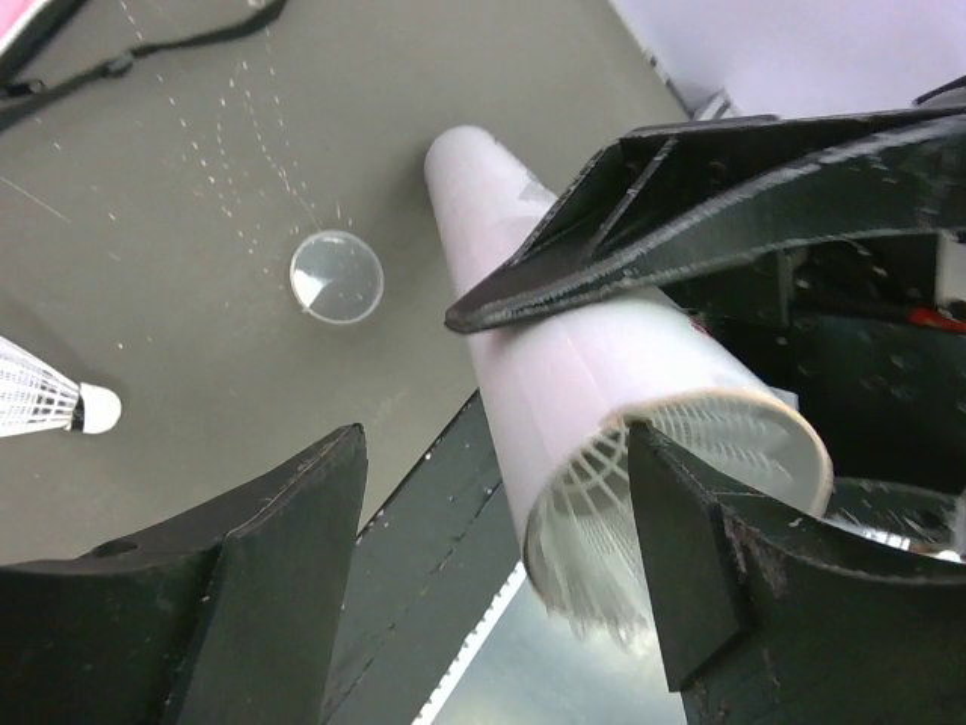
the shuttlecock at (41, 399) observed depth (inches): 11.7
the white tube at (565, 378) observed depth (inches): 5.0
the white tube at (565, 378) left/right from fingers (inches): right by 0.6
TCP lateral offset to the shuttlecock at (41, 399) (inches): left by 9.1
